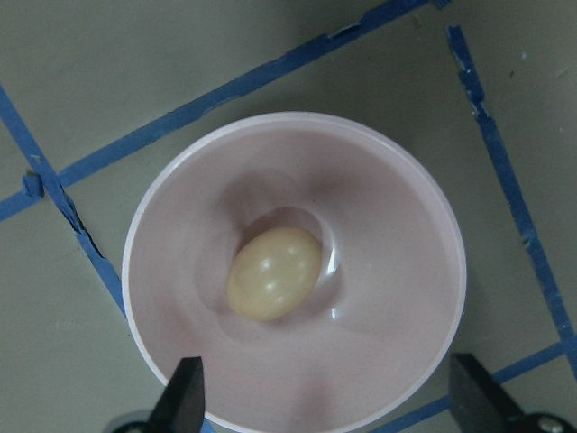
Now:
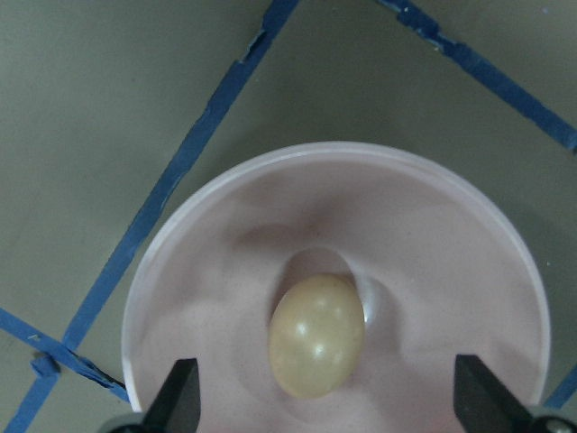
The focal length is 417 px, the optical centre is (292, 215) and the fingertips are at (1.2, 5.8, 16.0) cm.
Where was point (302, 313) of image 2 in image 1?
[272, 252]
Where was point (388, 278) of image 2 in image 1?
[346, 263]
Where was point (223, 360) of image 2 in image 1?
[190, 256]
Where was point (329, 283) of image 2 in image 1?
[307, 238]
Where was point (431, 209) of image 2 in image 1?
[411, 224]
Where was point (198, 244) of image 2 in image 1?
[225, 158]
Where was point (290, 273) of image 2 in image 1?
[276, 219]
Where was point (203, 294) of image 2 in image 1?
[203, 198]
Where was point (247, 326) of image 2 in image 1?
[221, 241]
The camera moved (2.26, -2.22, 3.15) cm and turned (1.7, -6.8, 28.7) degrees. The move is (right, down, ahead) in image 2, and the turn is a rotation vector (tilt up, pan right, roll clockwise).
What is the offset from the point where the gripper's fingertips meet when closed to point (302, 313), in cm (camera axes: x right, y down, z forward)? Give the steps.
In image 1: (272, 252)
Lens distortion: small
Corrected for the turn = (272, 252) rotated by (-1.7, 6.8, -28.7) degrees = (343, 257)
Shift in y = 257 - 313 = -56 px
Pixels from centre = 257 - 215 = 42 px
Depth = (focal length · move down - pixels from centre · move ahead) / shift = (417 · (-2.22) - 42 · 3.15) / (-56) = (-925.74 - 132.3) / (-56) = -1058.04 / (-56) = 18.9 cm
Right of the camera = (x - centre x) · depth / focal length = (302 - 292) · 18.9 / 417 = 0.5 cm
Down from the camera = (y - centre y) · depth / focal length = (313 - 215) · 18.9 / 417 = 4.4 cm
Offset = (right, down, depth) - fingertips = (0.5, 4.4, 18.9) - (1.2, 5.8, 16.0) = (-0.7, -1.4, 2.9) cm
Between the fingers? no
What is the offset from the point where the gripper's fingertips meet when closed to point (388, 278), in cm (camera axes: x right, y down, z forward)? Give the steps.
In image 1: (346, 263)
Lens distortion: small
Corrected for the turn = (346, 263) rotated by (-1.7, 6.8, -28.7) degrees = (416, 231)
Shift in y = 231 - 278 = -47 px
Pixels from centre = 231 - 215 = 16 px
Depth = (focal length · move down - pixels from centre · move ahead) / shift = (417 · (-2.22) - 16 · 3.15) / (-47) = (-925.74 - 50.4) / (-47) = -976.14 / (-47) = 20.8 cm
Right of the camera = (x - centre x) · depth / focal length = (388 - 292) · 20.8 / 417 = 4.8 cm
Down from the camera = (y - centre y) · depth / focal length = (278 - 215) · 20.8 / 417 = 3.1 cm
Offset = (right, down, depth) - fingertips = (4.8, 3.1, 20.8) - (1.2, 5.8, 16.0) = (3.6, -2.7, 4.8) cm
Between the fingers? no
